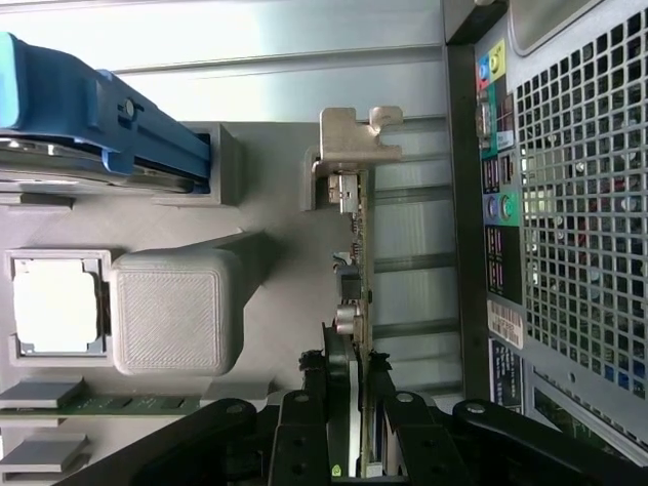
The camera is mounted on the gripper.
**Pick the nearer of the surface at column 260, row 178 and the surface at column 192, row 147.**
the surface at column 192, row 147

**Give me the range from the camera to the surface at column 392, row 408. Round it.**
4 inches

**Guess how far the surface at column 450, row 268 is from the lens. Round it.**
9 inches

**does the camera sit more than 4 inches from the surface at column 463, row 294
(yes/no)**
yes

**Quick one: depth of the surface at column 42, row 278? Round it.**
8 inches

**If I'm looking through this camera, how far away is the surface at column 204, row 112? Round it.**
9 inches

